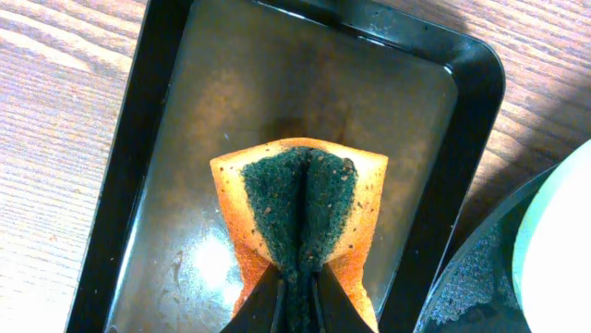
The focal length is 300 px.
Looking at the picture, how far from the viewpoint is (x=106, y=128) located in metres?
0.187

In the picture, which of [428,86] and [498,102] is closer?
[498,102]

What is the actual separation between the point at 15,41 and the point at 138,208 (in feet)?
0.403

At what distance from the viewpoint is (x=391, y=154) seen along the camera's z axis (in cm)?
19.5

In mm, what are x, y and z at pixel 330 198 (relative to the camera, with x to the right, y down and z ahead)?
(9, 9, 84)

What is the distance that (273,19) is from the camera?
0.180 metres

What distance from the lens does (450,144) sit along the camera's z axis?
186 mm

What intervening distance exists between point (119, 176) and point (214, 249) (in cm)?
7.3

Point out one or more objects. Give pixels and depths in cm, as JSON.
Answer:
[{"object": "sponge", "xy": [300, 198], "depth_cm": 8.8}, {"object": "small tray", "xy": [278, 84], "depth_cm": 18.6}]

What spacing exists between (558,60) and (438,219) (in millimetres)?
138

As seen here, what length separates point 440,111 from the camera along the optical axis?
19.2 cm

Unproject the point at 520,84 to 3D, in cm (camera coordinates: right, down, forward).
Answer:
(14.8, -5.5, 19.8)

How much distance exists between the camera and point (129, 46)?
0.182 meters

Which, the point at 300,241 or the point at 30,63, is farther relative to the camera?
the point at 30,63

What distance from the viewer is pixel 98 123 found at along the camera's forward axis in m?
0.186

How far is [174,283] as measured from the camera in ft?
0.645

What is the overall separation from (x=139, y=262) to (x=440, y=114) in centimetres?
21.7

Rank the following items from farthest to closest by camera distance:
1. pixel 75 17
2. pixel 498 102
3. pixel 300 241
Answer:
pixel 75 17 → pixel 498 102 → pixel 300 241
